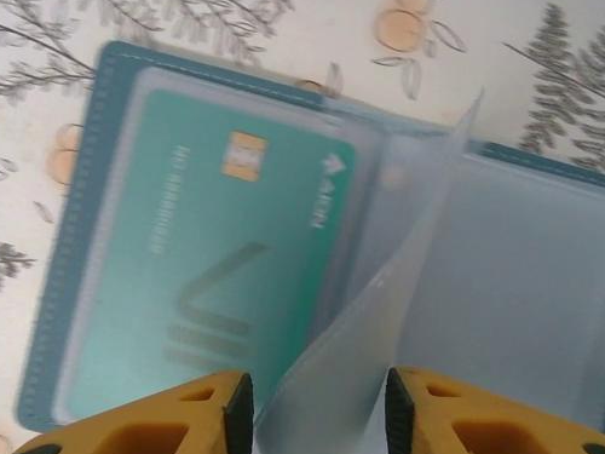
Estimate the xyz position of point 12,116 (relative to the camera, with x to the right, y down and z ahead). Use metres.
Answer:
(-0.078, -0.030, 0.129)

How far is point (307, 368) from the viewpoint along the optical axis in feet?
0.369

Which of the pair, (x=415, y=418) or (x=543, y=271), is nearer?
(x=415, y=418)

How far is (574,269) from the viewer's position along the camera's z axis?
0.121m

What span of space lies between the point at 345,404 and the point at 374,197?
0.050m

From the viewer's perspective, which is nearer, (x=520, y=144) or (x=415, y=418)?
(x=415, y=418)

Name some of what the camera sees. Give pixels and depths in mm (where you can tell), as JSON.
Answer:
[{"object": "clear plastic leaf", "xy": [401, 281]}, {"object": "teal credit card", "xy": [201, 257], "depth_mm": 121}]

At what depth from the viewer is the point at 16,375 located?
132 millimetres

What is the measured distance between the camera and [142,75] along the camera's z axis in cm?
12.5

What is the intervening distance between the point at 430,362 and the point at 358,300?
2.6cm

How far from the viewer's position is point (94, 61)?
0.128 metres

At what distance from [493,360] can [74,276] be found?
0.364 ft

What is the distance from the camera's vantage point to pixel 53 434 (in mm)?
69

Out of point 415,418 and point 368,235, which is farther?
point 368,235

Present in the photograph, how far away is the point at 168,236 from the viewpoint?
12.1cm

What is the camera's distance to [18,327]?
0.132m

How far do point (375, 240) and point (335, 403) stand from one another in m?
0.041

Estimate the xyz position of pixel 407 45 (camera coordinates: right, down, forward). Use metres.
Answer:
(0.028, -0.048, 0.125)
